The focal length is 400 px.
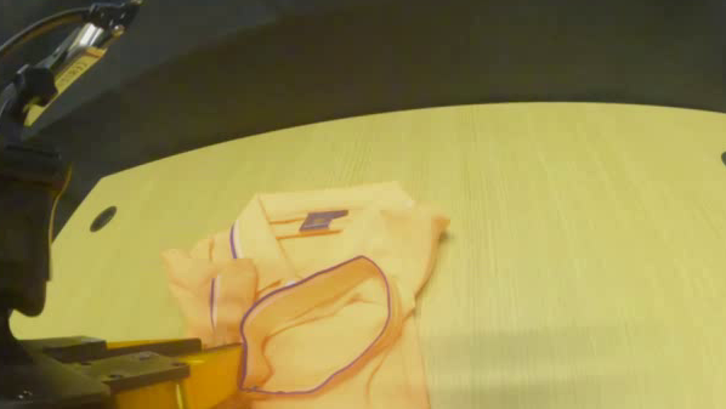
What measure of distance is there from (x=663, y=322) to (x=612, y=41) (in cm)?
39.5

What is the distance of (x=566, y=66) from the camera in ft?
1.413

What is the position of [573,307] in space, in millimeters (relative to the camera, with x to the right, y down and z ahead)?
(147, 77, 233)

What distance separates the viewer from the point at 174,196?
20.16 inches

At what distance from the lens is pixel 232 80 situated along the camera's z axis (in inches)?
20.98

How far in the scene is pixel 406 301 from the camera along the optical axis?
0.838 feet

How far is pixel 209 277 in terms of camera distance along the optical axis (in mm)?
328

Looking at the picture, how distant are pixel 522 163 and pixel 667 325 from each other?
24.2cm

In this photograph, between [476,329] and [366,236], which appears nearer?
[476,329]

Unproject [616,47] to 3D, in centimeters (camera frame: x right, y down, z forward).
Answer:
(30.6, -25.1, 38.7)

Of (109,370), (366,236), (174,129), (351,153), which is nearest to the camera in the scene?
(109,370)

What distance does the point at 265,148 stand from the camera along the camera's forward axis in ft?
1.799

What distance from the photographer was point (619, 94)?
0.438 m

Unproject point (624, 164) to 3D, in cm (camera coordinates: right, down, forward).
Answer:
(27.8, -6.4, 35.4)

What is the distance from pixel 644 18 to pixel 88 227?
2.844ft

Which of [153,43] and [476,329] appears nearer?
[476,329]

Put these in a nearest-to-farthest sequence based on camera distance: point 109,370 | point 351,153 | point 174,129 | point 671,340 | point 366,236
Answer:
1. point 109,370
2. point 671,340
3. point 366,236
4. point 351,153
5. point 174,129

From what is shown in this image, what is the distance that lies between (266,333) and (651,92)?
22.68 inches

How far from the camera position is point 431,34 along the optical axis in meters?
0.438

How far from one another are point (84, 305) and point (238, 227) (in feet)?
0.786

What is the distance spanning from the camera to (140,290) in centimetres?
36.4

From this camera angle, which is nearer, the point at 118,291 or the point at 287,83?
the point at 118,291

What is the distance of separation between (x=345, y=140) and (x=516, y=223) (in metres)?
0.273
